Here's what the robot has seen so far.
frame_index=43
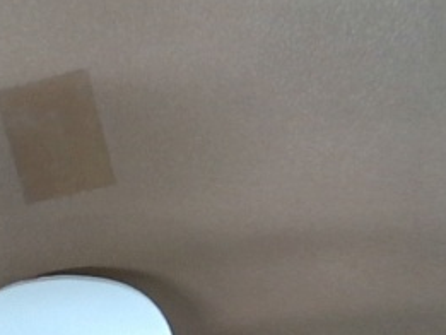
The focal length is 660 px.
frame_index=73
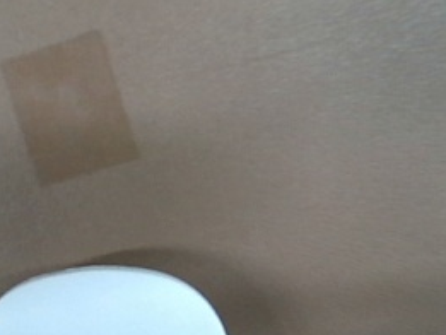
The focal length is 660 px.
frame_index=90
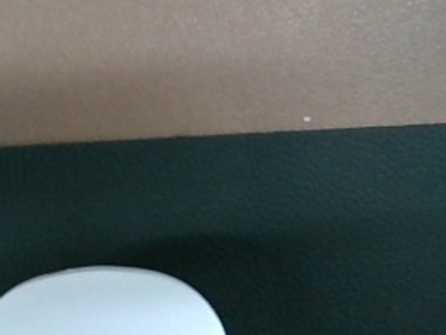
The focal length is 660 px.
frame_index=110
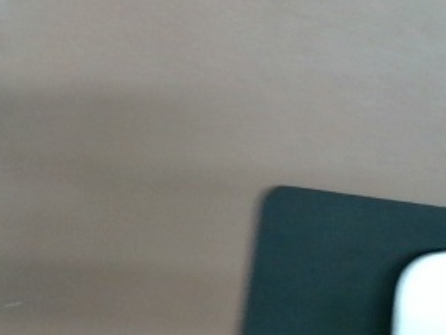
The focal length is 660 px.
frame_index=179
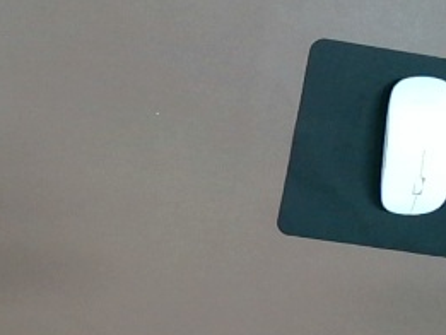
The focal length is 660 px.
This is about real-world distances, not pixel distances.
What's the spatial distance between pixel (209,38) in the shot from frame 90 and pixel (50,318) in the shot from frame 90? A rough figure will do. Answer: About 8 cm, straight-line.
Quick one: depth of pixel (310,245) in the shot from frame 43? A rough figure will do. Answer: Somewhere near 18 cm.
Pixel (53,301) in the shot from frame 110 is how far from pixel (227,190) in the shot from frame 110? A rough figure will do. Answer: Roughly 10 cm in a straight line.
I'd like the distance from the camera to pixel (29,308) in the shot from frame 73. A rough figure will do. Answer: Its depth is about 14 cm.
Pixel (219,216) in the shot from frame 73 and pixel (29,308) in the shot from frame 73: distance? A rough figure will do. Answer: About 5 cm apart.
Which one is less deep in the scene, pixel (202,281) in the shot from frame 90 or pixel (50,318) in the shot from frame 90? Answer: The nearer one is pixel (50,318) in the shot from frame 90.
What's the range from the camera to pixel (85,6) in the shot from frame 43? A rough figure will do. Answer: Approximately 16 cm.
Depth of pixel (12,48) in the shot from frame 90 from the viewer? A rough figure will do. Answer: The camera is 16 cm from pixel (12,48) in the shot from frame 90.
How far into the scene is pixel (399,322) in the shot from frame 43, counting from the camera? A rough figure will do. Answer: Looks like 18 cm.
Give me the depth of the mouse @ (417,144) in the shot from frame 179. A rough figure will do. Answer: Estimated at 54 cm.
